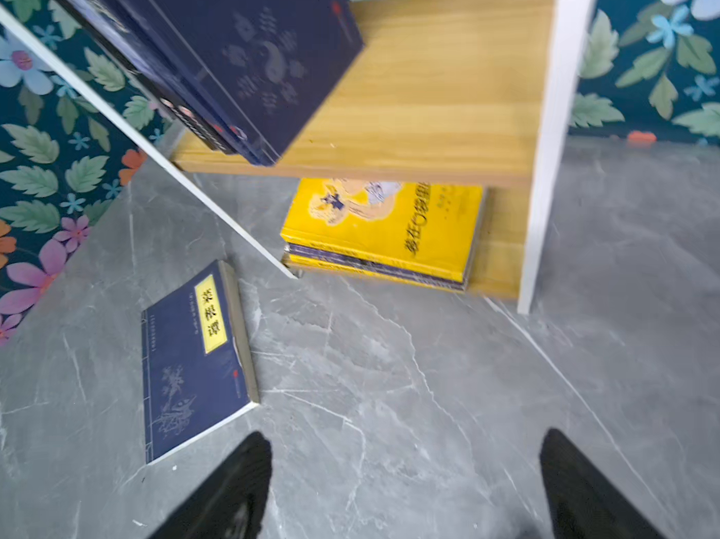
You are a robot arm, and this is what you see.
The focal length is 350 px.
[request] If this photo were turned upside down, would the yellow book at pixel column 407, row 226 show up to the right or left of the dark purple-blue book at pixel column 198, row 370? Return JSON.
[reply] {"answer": "left"}
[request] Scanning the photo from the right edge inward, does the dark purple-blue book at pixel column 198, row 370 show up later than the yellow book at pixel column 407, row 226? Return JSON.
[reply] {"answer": "yes"}
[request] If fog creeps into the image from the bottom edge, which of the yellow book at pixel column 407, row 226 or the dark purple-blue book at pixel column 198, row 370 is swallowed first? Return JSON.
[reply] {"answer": "the dark purple-blue book"}
